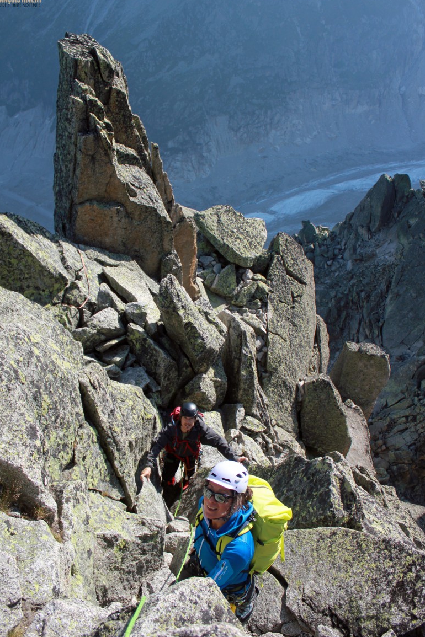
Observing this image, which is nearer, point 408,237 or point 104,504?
point 104,504

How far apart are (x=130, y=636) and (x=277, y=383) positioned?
552 inches

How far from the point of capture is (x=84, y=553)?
6694 millimetres

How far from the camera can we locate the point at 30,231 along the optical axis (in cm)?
1302

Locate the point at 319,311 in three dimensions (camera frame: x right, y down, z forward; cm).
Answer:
(1492, -92, 6538)

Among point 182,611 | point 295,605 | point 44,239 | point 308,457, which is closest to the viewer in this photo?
point 182,611

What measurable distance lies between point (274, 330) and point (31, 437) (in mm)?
13163

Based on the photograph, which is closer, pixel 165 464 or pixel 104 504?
pixel 104 504

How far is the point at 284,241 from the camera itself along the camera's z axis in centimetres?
2228

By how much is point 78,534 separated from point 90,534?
1.24ft

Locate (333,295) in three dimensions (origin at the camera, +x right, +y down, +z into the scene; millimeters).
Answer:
(17428, -3327, 67345)

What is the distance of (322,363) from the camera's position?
75.2 feet

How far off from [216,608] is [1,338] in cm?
531

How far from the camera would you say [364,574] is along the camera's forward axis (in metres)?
7.34

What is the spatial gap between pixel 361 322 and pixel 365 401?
41768mm

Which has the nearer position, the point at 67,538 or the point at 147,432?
the point at 67,538

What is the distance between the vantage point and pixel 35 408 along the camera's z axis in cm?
754

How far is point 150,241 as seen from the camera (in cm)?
1744

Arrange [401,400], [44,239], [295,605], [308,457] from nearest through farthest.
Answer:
[295,605] < [44,239] < [308,457] < [401,400]

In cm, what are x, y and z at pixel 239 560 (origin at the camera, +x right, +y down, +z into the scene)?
(32, 286, 550)

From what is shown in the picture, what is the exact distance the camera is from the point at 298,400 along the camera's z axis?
18234 mm

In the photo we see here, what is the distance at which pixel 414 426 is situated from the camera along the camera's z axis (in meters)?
33.6

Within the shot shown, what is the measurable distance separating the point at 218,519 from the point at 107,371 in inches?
272
